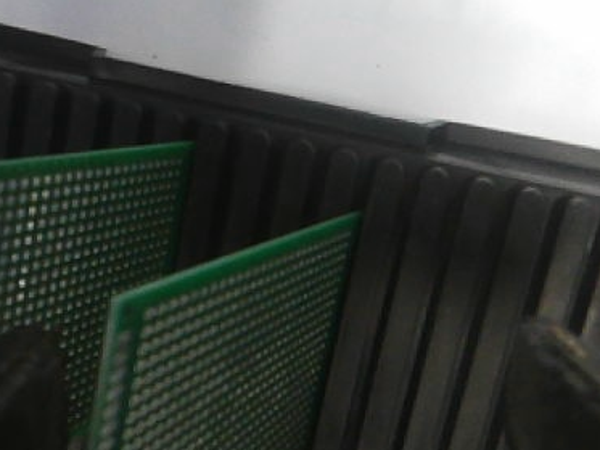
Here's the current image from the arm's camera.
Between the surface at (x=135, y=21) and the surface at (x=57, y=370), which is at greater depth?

the surface at (x=135, y=21)

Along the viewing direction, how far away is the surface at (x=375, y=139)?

Around 6.8 in.

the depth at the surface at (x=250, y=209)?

It's roughly 6.4 in from the lens.

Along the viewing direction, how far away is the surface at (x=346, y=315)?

Around 6.5 in.

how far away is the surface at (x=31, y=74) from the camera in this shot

Looks like 6.5 in.

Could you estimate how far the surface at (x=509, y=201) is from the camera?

Close to 6.2 in.

